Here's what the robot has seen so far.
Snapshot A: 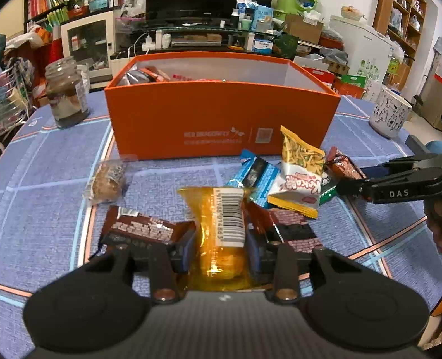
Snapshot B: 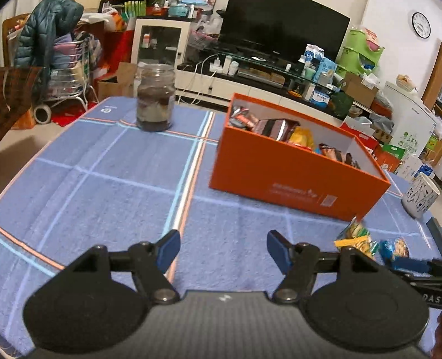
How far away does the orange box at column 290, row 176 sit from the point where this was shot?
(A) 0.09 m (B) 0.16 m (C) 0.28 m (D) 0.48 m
(C) 0.28 m
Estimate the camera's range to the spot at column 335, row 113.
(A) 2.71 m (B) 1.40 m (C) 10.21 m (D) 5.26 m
(B) 1.40 m
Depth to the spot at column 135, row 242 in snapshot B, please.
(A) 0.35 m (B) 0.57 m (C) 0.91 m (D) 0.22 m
(D) 0.22 m
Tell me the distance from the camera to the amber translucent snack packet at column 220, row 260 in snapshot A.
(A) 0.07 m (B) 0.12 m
(B) 0.12 m
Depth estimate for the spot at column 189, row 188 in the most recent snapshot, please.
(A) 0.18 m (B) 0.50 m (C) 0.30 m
(C) 0.30 m
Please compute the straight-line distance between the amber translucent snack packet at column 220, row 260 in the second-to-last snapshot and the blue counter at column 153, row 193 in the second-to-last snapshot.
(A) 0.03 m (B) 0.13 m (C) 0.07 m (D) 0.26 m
(B) 0.13 m
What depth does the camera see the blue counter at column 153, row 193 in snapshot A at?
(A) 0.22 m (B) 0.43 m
(A) 0.22 m
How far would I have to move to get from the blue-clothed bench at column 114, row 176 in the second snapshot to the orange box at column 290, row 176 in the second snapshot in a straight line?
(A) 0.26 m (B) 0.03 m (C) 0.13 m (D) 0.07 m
(A) 0.26 m
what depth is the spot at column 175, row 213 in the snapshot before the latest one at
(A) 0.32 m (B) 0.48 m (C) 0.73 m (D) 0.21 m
(D) 0.21 m
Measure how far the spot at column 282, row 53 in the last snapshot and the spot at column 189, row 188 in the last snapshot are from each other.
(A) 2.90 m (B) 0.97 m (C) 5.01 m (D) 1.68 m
(D) 1.68 m
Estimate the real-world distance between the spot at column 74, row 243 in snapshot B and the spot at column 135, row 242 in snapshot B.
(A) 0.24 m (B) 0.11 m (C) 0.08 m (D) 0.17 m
(C) 0.08 m
